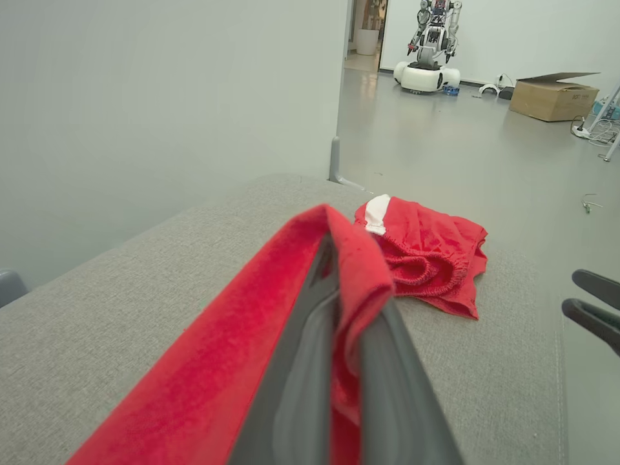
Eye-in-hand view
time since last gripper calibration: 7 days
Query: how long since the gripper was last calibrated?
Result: 7 days
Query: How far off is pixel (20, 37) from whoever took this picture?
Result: Approximately 0.43 m.
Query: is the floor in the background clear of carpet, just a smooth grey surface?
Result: Yes, the floor looks smooth and grey with no carpet.
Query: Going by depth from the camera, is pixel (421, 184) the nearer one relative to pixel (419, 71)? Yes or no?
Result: yes
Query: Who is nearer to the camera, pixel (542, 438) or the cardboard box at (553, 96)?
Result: That's pixel (542, 438).
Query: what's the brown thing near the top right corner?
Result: an open cardboard box
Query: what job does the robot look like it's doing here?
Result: It seems to be handling or folding red fabric items on a grey surface.
